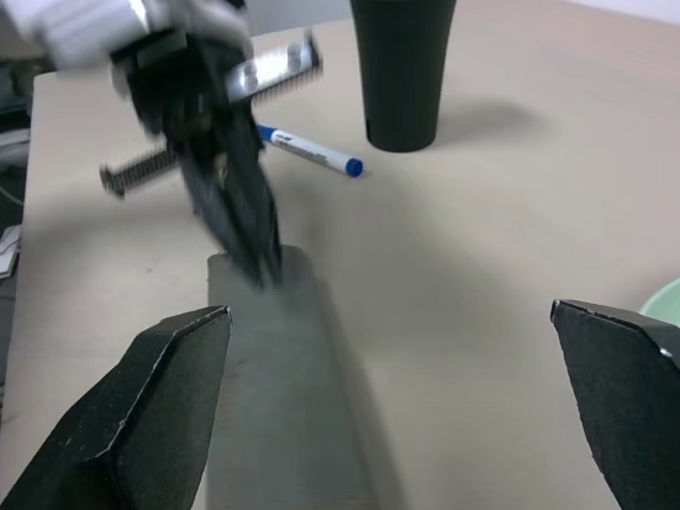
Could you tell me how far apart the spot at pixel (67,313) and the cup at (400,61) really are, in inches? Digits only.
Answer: 10.4
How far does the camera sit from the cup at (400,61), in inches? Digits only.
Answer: 13.1
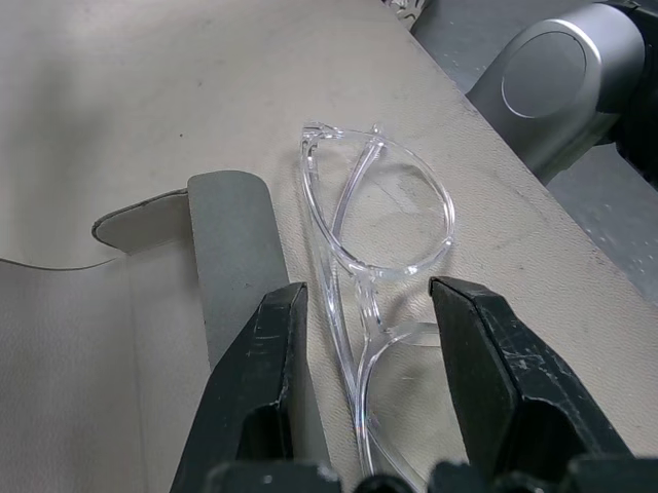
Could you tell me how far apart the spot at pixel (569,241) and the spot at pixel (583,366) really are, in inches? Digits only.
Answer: 1.6
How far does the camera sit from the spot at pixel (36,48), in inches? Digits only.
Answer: 8.8
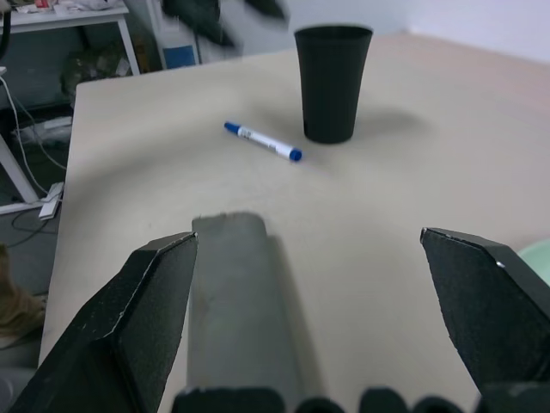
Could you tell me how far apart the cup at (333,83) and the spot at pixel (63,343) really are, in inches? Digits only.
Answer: 12.9
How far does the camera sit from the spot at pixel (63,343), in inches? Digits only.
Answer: 2.2
